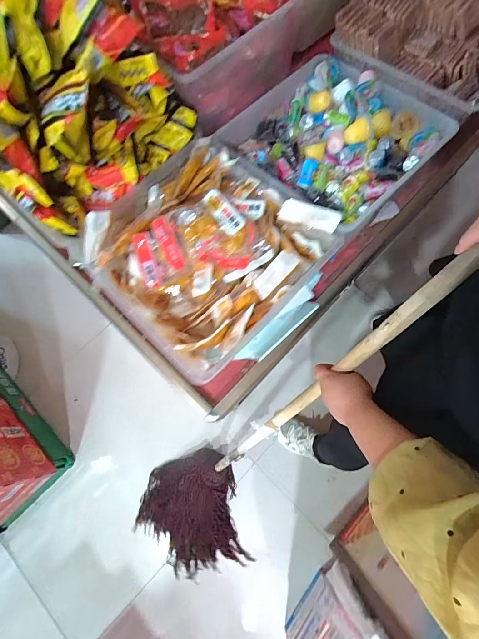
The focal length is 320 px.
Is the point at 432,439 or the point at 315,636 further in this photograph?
the point at 315,636

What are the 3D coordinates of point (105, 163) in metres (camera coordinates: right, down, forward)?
(-0.187, -0.218, 0.442)

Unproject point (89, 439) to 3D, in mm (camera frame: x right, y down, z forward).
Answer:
(-556, 445, 1174)

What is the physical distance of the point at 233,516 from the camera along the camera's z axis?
1128 millimetres

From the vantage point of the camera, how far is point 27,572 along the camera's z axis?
1001 mm

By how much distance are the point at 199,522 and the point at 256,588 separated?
0.293 meters

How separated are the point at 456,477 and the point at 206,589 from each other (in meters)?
1.122

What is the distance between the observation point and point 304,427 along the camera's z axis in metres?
1.170

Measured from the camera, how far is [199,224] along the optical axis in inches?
17.87

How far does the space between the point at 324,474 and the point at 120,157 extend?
1.185 m

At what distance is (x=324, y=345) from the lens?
1360 millimetres

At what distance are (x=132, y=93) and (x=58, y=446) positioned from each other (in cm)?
112.0

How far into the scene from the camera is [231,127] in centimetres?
56.2

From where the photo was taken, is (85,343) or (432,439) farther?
(85,343)

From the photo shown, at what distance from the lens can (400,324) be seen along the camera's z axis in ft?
1.377

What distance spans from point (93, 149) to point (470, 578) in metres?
0.586

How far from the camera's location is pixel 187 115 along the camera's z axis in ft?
1.598

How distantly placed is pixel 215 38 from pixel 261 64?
0.088 metres

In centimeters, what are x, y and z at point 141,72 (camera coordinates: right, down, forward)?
(-12.4, -31.2, 39.9)

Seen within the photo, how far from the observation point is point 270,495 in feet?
3.802

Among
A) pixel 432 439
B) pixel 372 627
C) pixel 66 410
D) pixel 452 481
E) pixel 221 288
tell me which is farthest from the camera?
pixel 66 410

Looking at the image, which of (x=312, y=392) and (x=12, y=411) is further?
(x=12, y=411)

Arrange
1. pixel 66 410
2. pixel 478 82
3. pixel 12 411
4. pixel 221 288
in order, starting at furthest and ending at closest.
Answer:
pixel 66 410 > pixel 12 411 > pixel 478 82 > pixel 221 288
